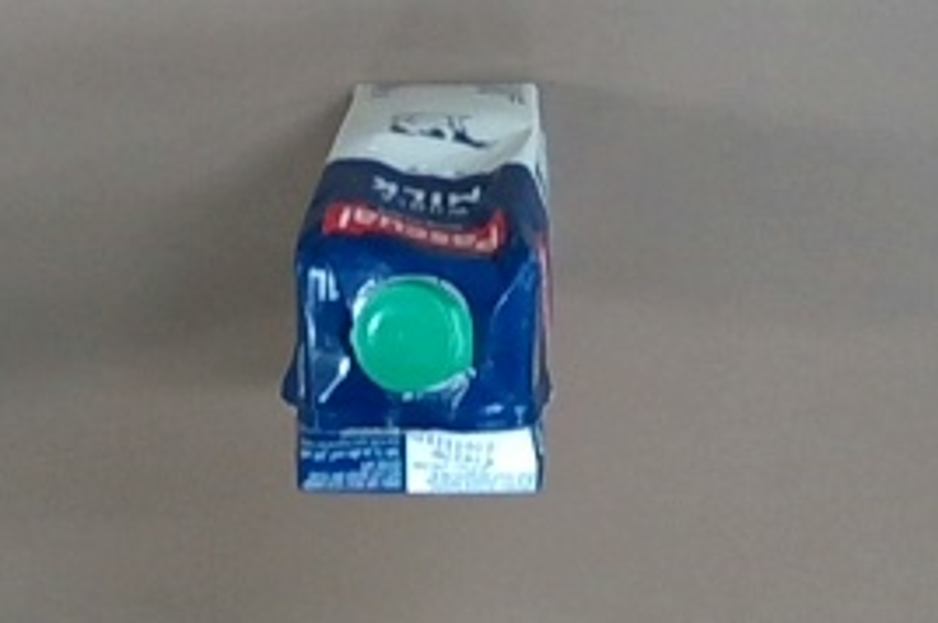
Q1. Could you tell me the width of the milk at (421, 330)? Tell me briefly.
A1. That'd be about 7.1 cm.

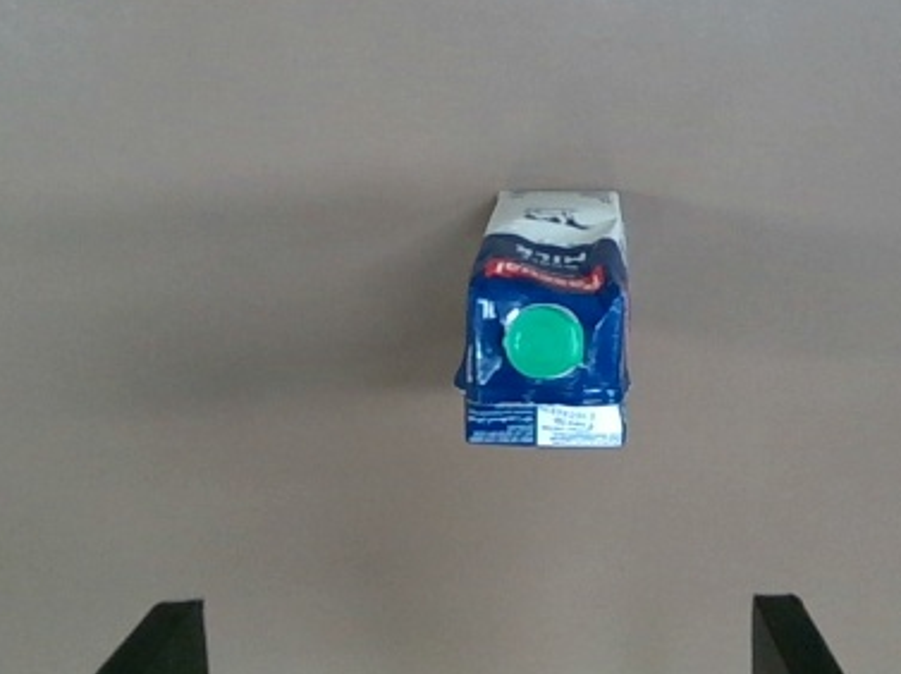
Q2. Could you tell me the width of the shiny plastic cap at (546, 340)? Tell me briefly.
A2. That'd be about 3.5 cm.

